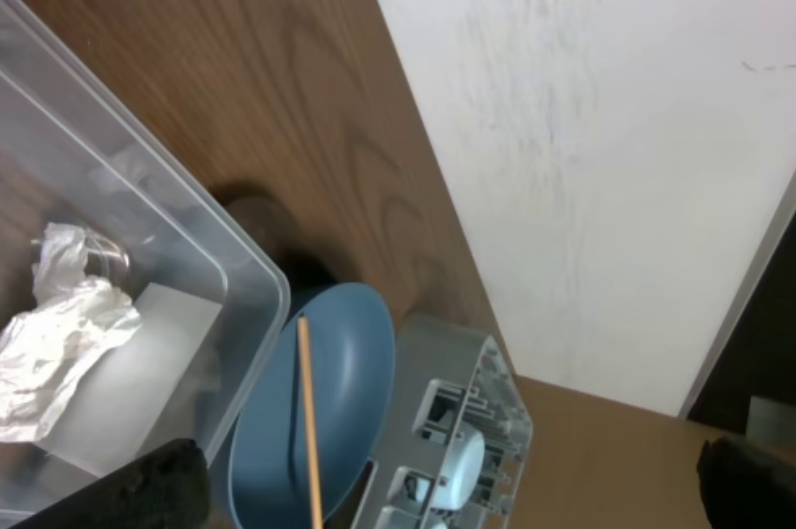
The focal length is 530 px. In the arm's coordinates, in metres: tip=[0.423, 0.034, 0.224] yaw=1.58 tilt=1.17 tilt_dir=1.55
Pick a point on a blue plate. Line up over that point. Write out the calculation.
Blue plate: at (260, 479)
Spot straight below the gripper: left of the image
Gap right in the image ≈ 0.147 m
Gap up in the image ≈ -0.258 m
Image right, in the arm's axes = (cos(yaw), sin(yaw)) = (cos(1.58), sin(1.58)) = (-0.009, 1.000)
Image up, in the arm's axes = (-sin(yaw), cos(yaw)) = (-1.000, -0.009)
Move = gap right * image right + gap up * image up = 0.147 * (-0.009, 1.000) + (-0.258) * (-1.000, -0.009) = (0.257, 0.149) m
Goal = tip + move = (0.423, 0.034) + (0.257, 0.149) = (0.680, 0.183) m
Distance to move = sqrt(0.257^2 + 0.149^2) = 0.297 m
Lined up before moving (within 0.02 m)? 0.297 >= 0.02, so no
